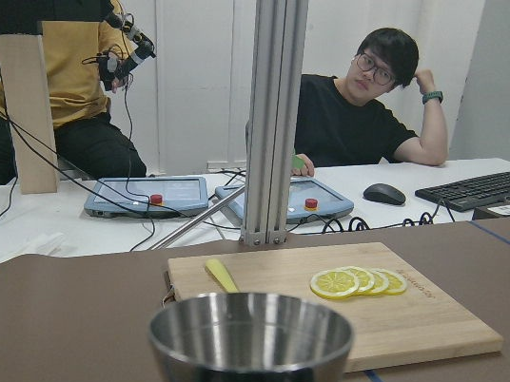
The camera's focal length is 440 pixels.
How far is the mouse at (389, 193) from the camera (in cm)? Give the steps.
Actual size ≈ 10.0 cm
Edge pixels: (365, 190), (404, 196)
Size in pixels = √((404 - 365)² + (196 - 190)²) = 39 px
Depth = focal length · actual size / size in pixels = 440 · 10.0 / 39 = 112.8 cm
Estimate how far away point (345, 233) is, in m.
0.738
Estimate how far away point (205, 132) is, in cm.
257.2
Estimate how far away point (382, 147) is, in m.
1.593
